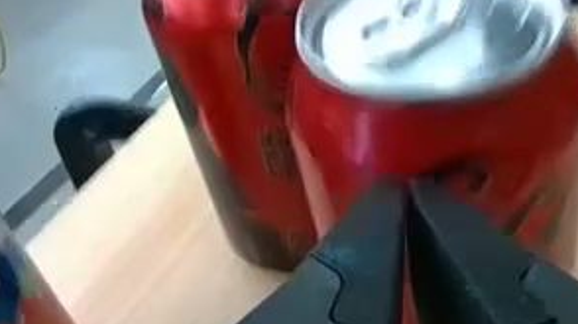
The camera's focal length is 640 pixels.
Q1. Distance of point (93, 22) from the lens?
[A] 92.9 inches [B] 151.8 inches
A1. [A] 92.9 inches

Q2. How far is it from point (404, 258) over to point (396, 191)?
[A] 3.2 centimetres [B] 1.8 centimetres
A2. [B] 1.8 centimetres

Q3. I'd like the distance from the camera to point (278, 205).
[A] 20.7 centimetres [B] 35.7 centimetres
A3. [A] 20.7 centimetres

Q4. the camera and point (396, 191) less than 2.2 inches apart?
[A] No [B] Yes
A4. [A] No

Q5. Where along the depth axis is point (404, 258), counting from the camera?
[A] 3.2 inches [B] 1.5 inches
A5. [A] 3.2 inches

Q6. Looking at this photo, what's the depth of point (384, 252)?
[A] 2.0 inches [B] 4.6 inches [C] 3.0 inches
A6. [C] 3.0 inches

